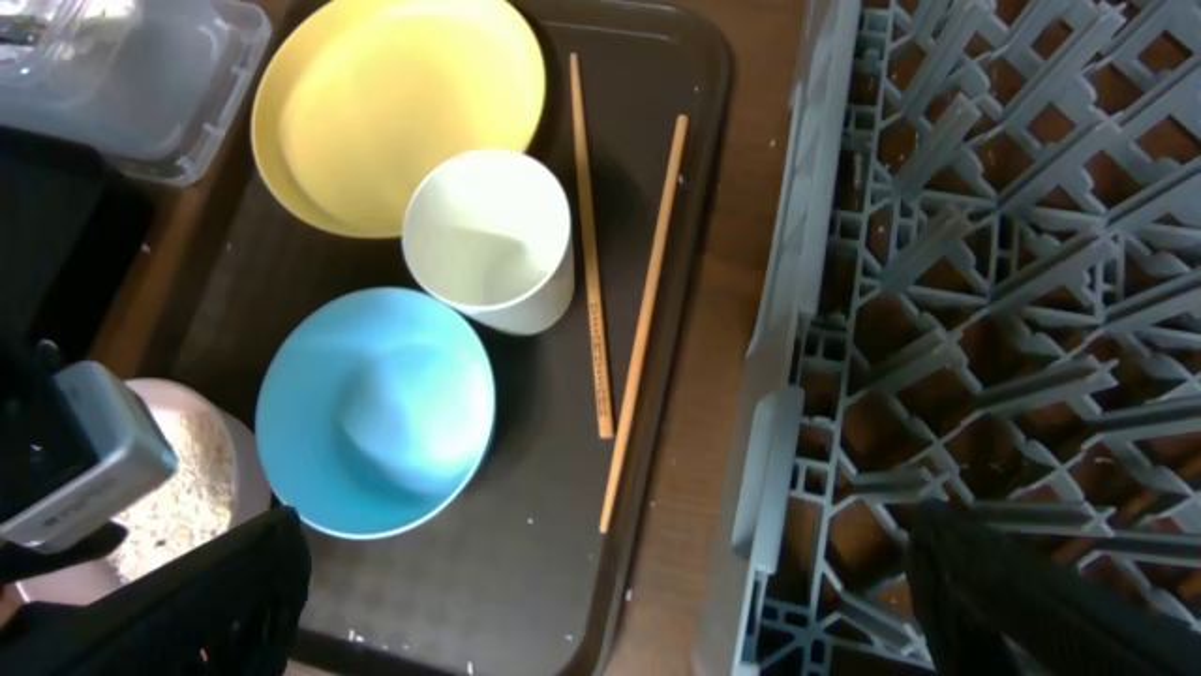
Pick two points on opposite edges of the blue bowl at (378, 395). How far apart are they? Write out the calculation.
Physical size: about 11.6 cm
Edges: (294, 330), (457, 494)
Apparent size = sqrt((457 - 294)^2 + (494 - 330)^2) = 231 px
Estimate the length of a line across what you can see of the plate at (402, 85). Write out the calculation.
Physical size: about 18.1 cm
Edges: (252, 119), (539, 119)
Apparent size = 539 - 252 = 287 px
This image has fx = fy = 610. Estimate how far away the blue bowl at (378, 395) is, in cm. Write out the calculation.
Depth = focal length * physical size / apparent size = 610 * 11.6 / 231 = 30.6 cm
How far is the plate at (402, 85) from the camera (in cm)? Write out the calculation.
Depth = focal length * physical size / apparent size = 610 * 18.1 / 287 = 38.5 cm
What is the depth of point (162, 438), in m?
0.20
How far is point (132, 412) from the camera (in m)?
0.19
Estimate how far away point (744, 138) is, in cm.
36.1
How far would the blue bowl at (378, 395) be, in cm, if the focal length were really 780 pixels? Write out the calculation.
Depth = focal length * physical size / apparent size = 780 * 11.6 / 231 = 39.2 cm
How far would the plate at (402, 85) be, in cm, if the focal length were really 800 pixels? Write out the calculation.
Depth = focal length * physical size / apparent size = 800 * 18.1 / 287 = 50.5 cm
